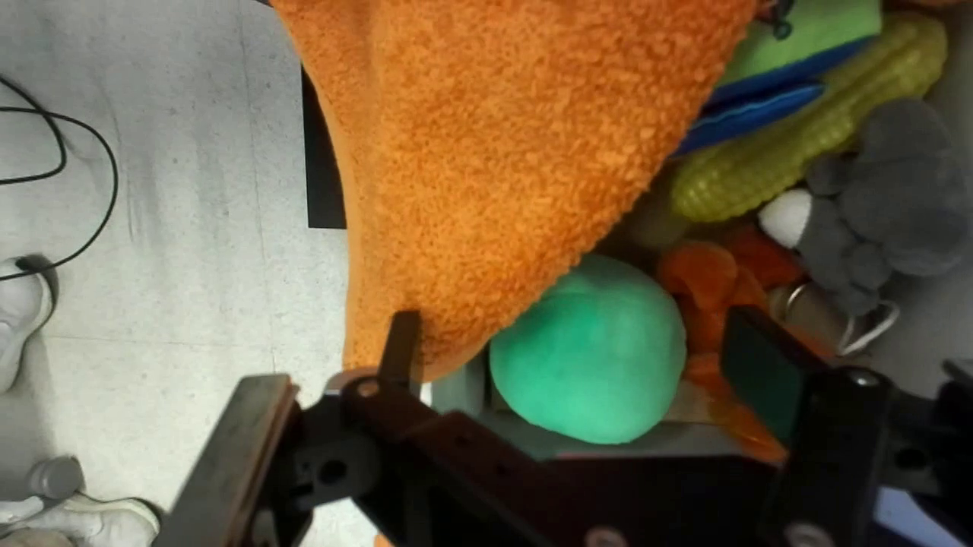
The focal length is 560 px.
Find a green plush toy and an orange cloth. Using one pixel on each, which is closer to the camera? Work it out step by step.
Green plush toy: pixel (590, 349), depth ≈ 17.4 cm
Orange cloth: pixel (516, 152), depth ≈ 13.5 cm
Compare the depths: 13.5 < 17.4
Closer to the camera: orange cloth
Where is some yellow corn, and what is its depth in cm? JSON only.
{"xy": [805, 143], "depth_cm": 18.0}
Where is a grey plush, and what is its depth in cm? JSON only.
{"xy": [905, 191], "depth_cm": 16.1}
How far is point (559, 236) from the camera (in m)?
0.135
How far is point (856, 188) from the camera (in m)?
0.172
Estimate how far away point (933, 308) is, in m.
0.170
